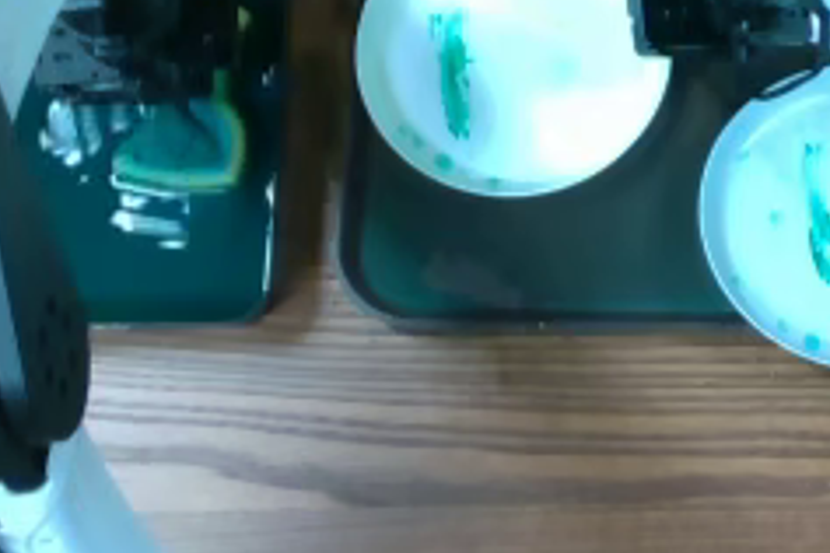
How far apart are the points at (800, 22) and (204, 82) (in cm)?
32.0
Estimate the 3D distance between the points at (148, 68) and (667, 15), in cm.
26.9
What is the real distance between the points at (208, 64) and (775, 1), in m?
0.293
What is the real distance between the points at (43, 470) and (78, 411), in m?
0.022
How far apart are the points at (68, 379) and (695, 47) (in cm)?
41.4
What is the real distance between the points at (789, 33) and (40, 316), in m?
0.466
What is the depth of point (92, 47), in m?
0.800
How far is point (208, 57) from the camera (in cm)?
82.6
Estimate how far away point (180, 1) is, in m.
0.815
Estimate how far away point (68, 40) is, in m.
0.828
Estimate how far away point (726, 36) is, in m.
0.853
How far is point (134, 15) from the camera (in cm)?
77.5
